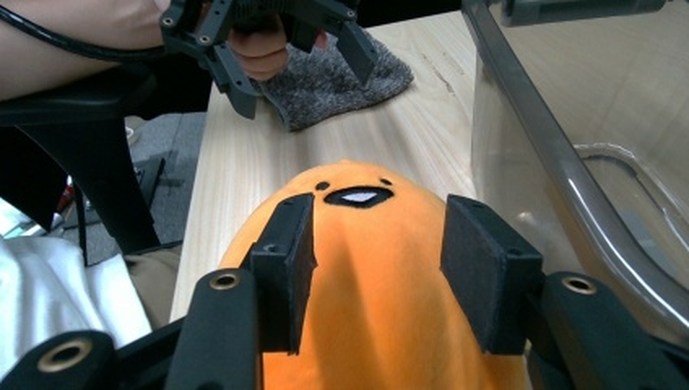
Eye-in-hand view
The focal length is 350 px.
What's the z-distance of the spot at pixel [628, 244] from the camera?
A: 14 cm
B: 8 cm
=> B: 8 cm
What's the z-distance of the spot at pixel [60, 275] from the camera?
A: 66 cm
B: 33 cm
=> B: 33 cm
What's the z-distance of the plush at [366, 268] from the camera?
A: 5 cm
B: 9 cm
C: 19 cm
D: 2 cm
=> B: 9 cm
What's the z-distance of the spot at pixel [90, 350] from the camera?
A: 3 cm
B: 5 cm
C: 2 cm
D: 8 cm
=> B: 5 cm
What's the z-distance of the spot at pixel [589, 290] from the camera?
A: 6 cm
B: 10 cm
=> A: 6 cm
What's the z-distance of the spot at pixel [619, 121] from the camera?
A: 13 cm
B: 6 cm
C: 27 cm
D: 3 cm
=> C: 27 cm
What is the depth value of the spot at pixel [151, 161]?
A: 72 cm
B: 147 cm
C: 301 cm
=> B: 147 cm
